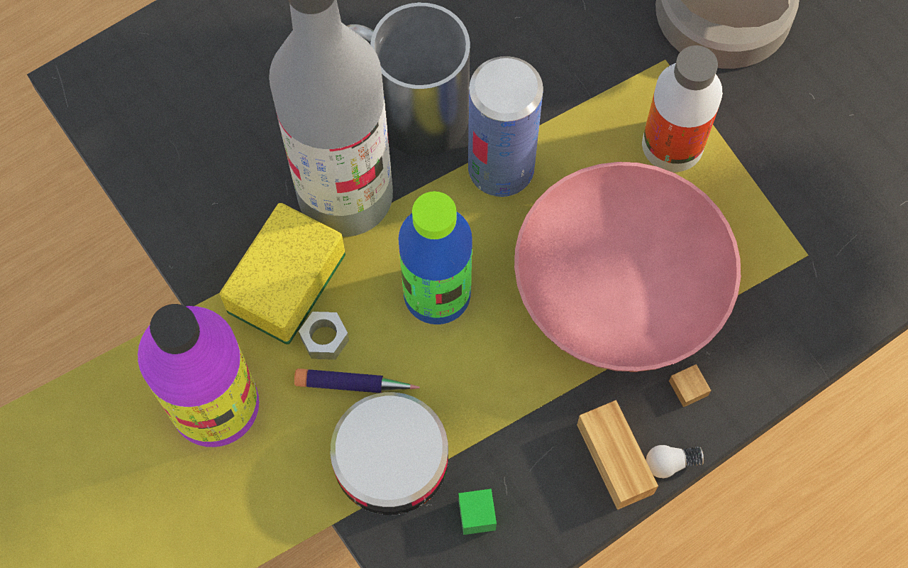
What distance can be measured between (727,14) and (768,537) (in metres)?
0.815

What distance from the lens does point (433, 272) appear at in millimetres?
1006

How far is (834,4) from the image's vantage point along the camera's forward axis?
47.66 inches

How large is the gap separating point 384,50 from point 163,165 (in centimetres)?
20.3

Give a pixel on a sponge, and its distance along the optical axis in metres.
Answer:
[283, 273], 1.077 metres

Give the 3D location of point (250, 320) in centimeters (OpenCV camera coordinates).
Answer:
(-15.5, 2.8, 109.0)

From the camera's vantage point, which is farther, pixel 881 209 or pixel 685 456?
pixel 881 209

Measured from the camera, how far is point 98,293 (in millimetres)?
1856

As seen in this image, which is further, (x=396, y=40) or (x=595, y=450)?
(x=396, y=40)

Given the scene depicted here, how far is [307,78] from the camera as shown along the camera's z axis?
0.934 meters

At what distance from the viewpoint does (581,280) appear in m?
1.112

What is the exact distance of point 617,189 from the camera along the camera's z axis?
1.122 m

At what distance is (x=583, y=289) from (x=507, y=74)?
184 millimetres

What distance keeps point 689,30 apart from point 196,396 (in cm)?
50.1

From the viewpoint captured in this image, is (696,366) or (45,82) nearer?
(696,366)

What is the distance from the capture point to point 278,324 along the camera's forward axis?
1063 millimetres

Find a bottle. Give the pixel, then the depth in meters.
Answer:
(435,260), 0.998 meters

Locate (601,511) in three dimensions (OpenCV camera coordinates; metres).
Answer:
(0.108, 0.166, 1.050)

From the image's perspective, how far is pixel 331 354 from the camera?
1082mm
